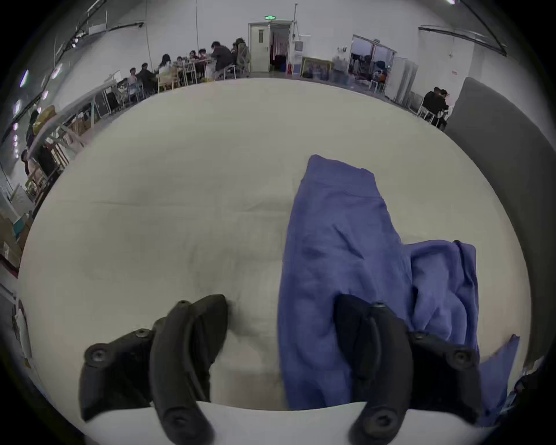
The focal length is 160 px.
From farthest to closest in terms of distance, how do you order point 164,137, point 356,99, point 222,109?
point 356,99
point 222,109
point 164,137

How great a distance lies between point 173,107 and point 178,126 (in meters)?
0.259

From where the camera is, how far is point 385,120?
1.307ft

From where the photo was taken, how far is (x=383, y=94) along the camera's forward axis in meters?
4.094

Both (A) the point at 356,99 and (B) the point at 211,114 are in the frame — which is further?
(A) the point at 356,99

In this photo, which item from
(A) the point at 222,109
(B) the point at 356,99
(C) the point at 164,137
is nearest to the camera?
(C) the point at 164,137

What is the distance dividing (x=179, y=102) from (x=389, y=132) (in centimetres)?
70.4

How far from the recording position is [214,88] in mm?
534

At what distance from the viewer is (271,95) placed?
16.83 inches

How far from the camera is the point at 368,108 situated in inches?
17.59

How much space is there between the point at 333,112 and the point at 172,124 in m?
0.412

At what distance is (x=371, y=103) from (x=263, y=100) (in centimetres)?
49.1

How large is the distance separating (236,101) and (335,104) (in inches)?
12.02

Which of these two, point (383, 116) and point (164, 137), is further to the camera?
point (383, 116)

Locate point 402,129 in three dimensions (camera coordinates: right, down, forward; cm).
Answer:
(40.7, -30.7, 37.9)

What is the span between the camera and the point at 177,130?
281 millimetres

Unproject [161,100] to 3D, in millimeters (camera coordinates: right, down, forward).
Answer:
(-576, -601, 524)

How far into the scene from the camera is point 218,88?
0.524m

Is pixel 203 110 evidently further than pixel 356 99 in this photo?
No

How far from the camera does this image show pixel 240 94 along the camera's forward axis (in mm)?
437

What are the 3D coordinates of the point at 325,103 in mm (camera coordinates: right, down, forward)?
(142, -360, 402)

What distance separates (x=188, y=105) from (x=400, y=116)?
825 mm

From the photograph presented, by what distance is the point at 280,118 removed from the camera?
11.97 inches
